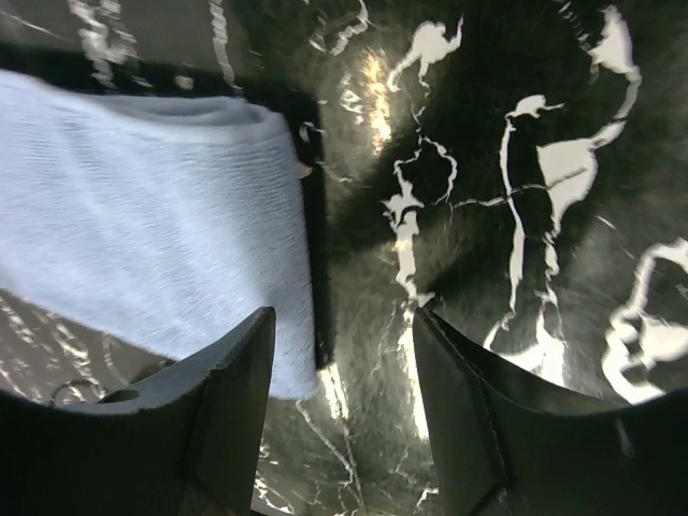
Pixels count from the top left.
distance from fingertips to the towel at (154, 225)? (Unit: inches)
3.1 inches.
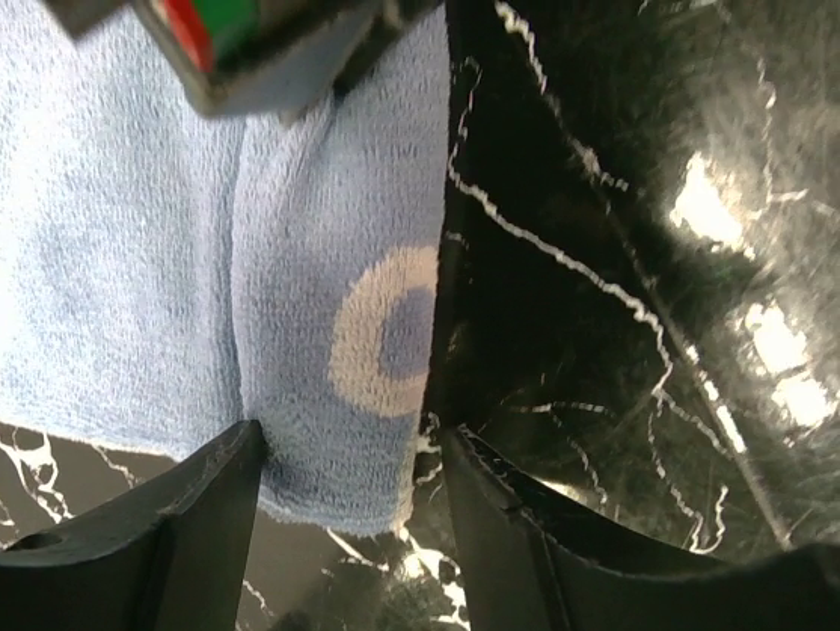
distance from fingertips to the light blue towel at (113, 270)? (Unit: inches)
3.0 inches.
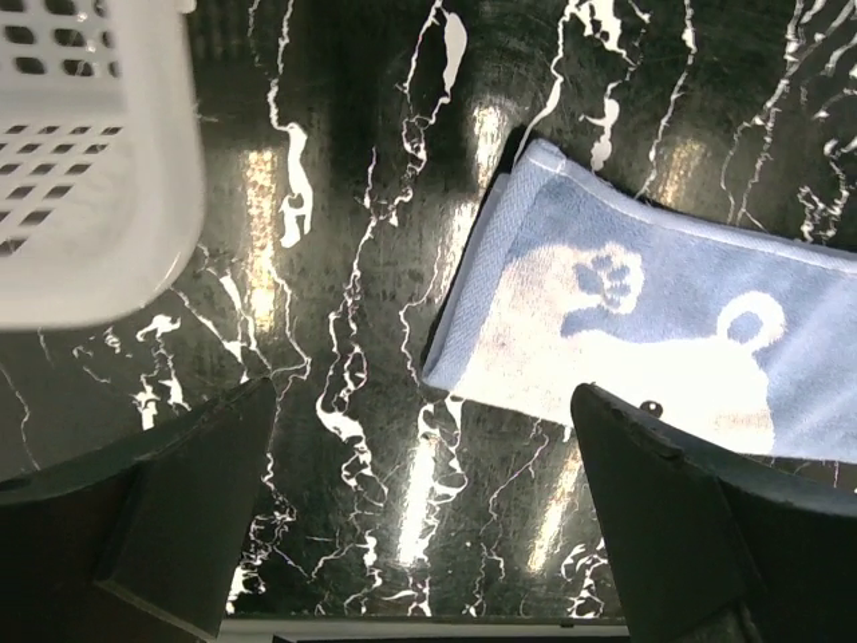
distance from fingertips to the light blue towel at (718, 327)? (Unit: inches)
7.2 inches.
